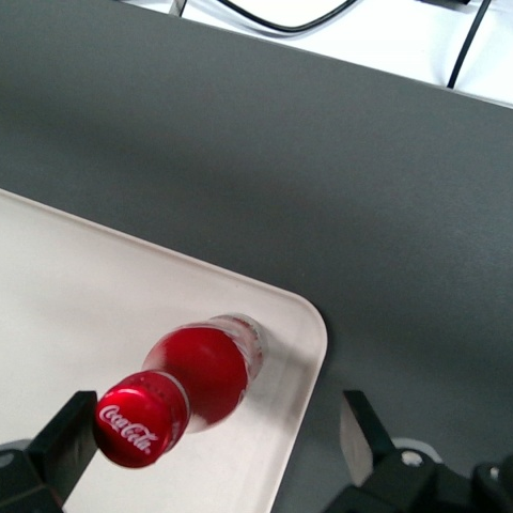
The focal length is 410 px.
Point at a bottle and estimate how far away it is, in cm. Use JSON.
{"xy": [197, 374], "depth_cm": 17.7}
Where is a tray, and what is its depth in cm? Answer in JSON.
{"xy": [28, 304], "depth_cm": 33.5}
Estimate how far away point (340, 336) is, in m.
0.302
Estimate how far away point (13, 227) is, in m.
0.344
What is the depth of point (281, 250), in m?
0.313
